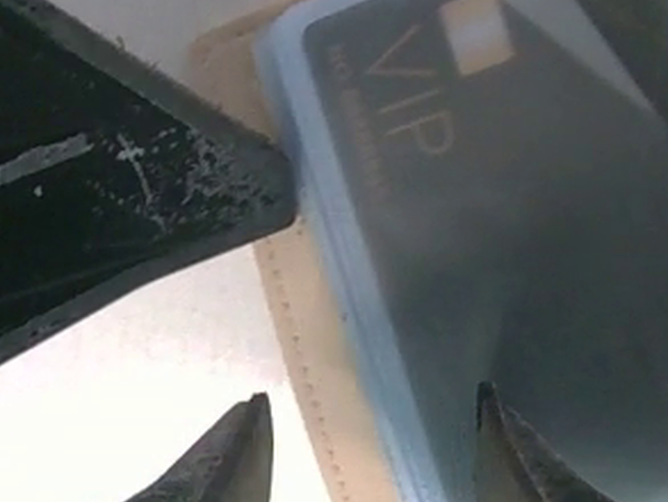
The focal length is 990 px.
Looking at this photo, what's the depth of the surface at 51,482 (cm)? Return JSON.
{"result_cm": 19.7}
In this picture, how far from the camera is the surface at 459,197 (cm)? Return JSON.
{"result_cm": 15.1}
how far away is the surface at 306,300 from the camera in this shot
Answer in cm. Return JSON.
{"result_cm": 17.4}
How much distance separates the camera from the surface at 639,140 (cm)? Return JSON.
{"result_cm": 14.0}
